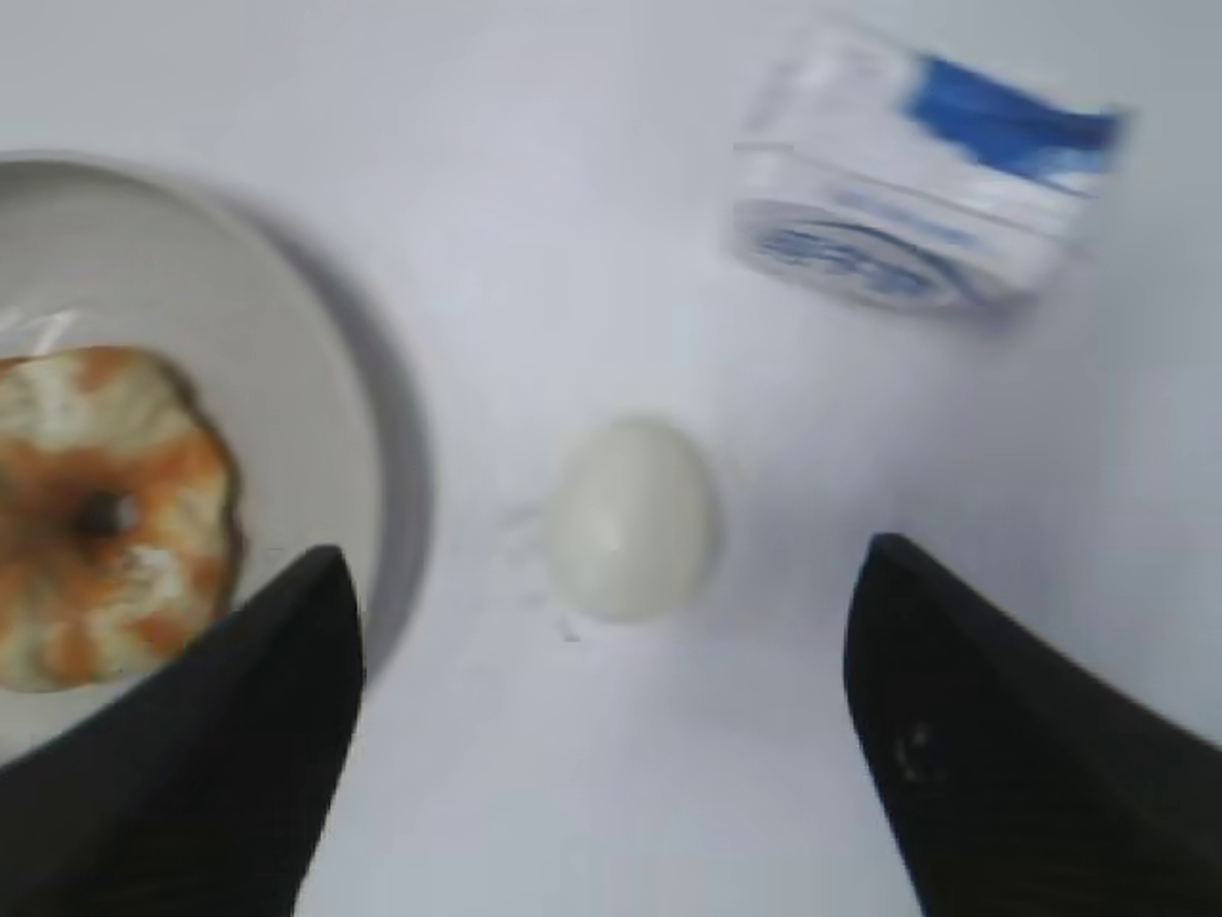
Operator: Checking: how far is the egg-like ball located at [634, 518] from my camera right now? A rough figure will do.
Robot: 0.31 m.
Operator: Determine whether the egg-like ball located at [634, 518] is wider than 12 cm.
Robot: No.
